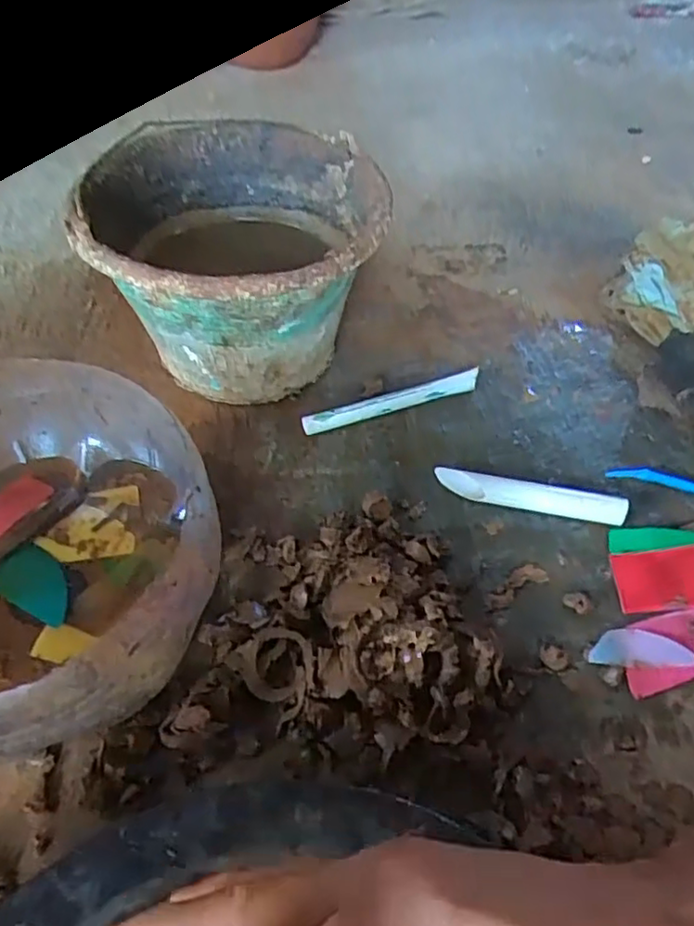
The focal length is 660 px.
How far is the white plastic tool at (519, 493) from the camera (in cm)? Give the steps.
Edge pixels: (437, 480), (628, 514)
Physical span across the line of sight ≈ 16.0 cm
Apparent span = sqrt((628 - 437)^2 + (514 - 480)^2) = 194 px
Depth = focal length * physical span / apparent span = 660 * 16.0 / 194 = 54.4 cm
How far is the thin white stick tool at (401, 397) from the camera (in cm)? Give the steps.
Edge pixels: (303, 428), (477, 378)
Physical span across the line of sight ≈ 17.0 cm
Apparent span = sqrt((477 - 303)^2 + (428 - 378)^2) = 181 px
Depth = focal length * physical span / apparent span = 660 * 17.0 / 181 = 62.0 cm
